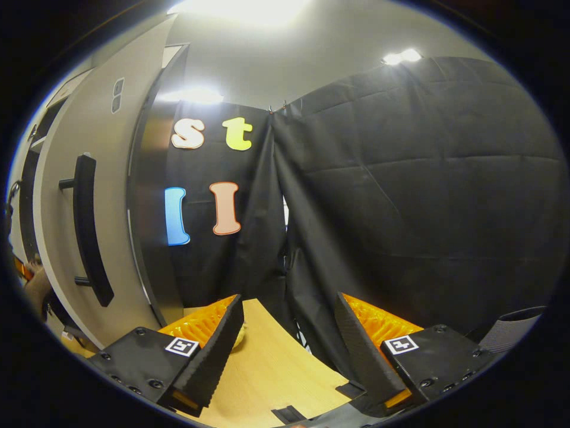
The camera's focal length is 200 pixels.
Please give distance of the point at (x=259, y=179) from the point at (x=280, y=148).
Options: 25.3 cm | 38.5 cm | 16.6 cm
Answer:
25.3 cm
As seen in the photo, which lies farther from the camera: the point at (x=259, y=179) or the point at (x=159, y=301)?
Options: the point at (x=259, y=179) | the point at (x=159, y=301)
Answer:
the point at (x=259, y=179)
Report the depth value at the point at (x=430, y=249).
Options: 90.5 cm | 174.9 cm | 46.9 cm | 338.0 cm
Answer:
46.9 cm
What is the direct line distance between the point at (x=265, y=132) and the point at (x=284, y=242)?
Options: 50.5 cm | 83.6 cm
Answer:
83.6 cm
